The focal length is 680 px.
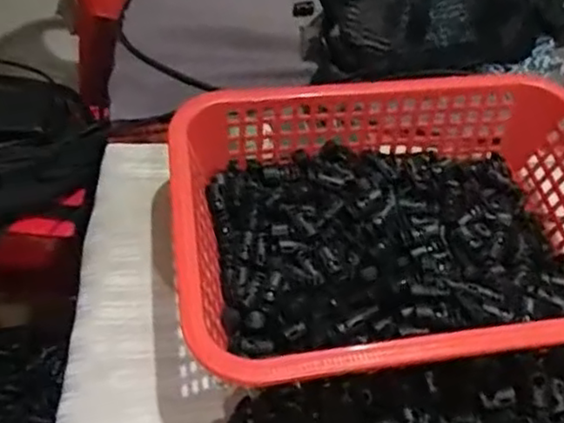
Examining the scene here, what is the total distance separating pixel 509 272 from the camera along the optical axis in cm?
46.4

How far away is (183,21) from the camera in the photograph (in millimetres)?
622

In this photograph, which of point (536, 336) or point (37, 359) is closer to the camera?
point (536, 336)

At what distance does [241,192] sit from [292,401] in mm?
150

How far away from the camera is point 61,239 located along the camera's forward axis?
0.736m

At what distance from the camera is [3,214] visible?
0.733 metres

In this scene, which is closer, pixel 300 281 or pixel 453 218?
pixel 300 281

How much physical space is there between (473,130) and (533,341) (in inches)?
8.13

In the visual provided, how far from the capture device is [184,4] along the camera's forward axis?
64.1 centimetres

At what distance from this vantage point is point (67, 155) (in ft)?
2.530

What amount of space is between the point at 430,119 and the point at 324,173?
9.5 cm

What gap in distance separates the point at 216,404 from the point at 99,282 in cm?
11.6

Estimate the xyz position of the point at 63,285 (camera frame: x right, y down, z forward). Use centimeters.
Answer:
(-25.5, 8.6, 79.1)

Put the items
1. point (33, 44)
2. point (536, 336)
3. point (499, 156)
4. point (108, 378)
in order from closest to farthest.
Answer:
point (536, 336) → point (108, 378) → point (499, 156) → point (33, 44)

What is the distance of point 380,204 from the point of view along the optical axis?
0.477 meters

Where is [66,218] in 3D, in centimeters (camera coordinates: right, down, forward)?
(-23.5, 0.7, 74.2)

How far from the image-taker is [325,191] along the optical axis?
1.596 feet

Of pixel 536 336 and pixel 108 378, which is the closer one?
pixel 536 336

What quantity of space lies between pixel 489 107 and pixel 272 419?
282mm

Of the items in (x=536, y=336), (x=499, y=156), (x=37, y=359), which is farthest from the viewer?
(x=37, y=359)

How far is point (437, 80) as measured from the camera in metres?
0.500

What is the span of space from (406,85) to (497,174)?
4.24 inches

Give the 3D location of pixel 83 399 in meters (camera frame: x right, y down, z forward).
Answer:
(-0.120, 0.114, 0.413)
